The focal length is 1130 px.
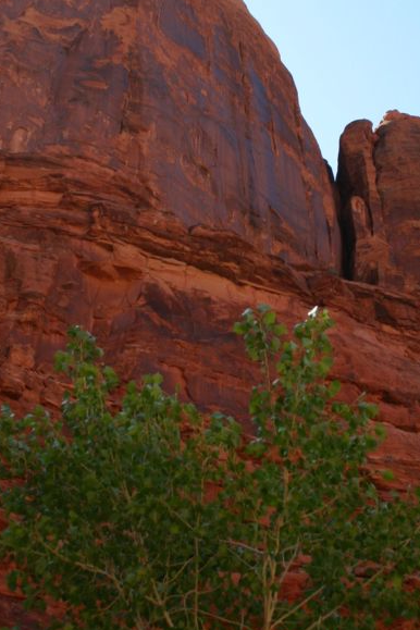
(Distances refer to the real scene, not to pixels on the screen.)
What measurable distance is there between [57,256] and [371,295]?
1060 centimetres

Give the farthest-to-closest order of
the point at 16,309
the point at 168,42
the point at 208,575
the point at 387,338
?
the point at 168,42 → the point at 387,338 → the point at 16,309 → the point at 208,575

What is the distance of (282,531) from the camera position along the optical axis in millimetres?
13982

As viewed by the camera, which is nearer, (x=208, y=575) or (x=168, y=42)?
(x=208, y=575)

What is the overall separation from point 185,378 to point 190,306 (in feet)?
8.88

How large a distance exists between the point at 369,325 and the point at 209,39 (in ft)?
62.0

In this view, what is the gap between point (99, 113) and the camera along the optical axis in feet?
127

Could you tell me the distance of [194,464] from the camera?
14.5 meters

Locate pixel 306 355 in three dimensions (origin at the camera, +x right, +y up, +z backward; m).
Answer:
(1.24, -0.52, -14.57)

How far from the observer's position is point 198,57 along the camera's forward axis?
45.5 m

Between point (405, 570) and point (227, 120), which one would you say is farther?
point (227, 120)

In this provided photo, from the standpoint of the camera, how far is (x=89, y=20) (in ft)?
139

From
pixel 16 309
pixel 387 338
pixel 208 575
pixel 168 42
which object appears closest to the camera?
pixel 208 575

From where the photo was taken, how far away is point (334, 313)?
32383 mm

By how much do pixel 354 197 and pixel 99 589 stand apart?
39462mm

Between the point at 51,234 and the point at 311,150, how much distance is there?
24.5 meters

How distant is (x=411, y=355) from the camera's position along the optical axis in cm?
3347

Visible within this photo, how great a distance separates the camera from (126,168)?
37.6 metres

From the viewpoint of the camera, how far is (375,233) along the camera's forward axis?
165ft

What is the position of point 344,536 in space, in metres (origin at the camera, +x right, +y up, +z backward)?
(1.66, -2.74, -13.97)

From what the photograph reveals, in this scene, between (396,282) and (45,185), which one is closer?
(45,185)

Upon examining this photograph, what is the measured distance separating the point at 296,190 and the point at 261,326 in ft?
108

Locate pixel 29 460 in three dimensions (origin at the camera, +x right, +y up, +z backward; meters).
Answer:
(-2.30, -1.86, -14.46)
